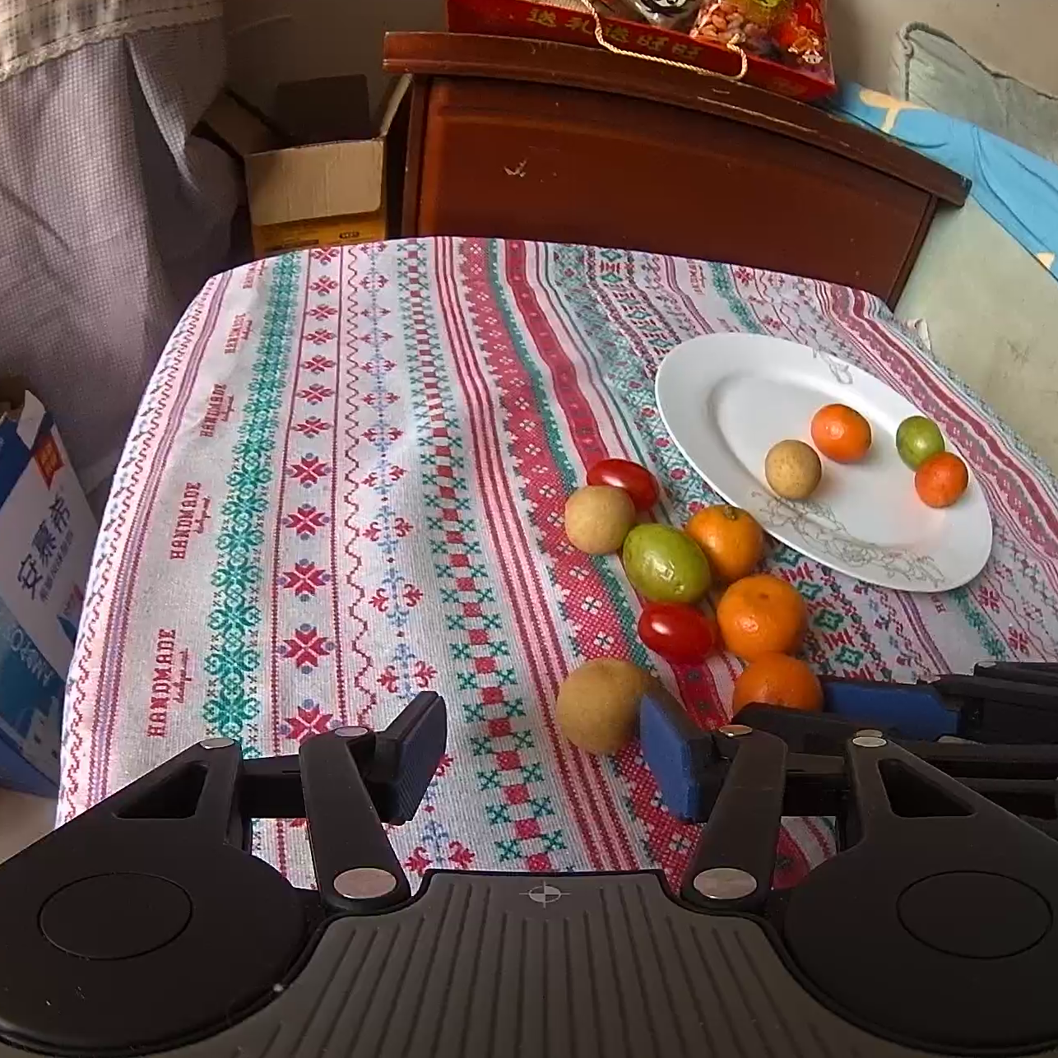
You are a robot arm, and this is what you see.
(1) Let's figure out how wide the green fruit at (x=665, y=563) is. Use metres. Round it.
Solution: 0.03
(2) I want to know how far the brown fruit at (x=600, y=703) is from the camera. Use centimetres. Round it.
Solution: 17
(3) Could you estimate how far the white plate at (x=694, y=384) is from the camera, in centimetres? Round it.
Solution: 31
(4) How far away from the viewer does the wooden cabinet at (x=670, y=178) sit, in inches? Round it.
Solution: 15
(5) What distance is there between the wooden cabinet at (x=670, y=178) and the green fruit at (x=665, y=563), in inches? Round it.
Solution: 13
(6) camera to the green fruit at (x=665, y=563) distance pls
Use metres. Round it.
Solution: 0.21
